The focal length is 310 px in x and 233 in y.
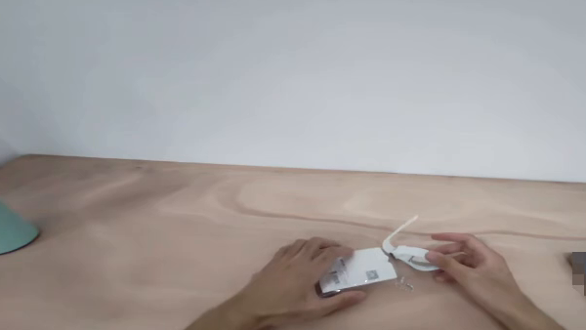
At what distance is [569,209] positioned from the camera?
43.9cm

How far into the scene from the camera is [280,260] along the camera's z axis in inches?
13.72

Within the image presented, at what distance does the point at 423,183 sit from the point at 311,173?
217 mm

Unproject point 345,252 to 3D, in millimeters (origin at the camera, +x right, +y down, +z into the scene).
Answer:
(65, 147, 375)

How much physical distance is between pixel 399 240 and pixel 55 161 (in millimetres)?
649

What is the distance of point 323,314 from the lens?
29.7 centimetres

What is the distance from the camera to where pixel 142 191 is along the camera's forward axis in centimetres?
57.6

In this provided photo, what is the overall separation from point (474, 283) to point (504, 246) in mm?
158

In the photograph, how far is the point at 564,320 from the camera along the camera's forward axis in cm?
26.4

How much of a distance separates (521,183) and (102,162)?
2.649 ft

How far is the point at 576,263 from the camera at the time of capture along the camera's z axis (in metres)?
0.331

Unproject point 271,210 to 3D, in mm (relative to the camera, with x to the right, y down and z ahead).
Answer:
(-31, 94, 498)

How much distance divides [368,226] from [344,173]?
0.182m

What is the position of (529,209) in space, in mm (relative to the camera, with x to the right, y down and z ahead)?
(406, 96, 448)

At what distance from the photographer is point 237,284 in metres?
0.374

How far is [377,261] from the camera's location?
355mm

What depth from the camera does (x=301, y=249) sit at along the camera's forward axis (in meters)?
0.351

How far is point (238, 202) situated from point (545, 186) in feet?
1.928
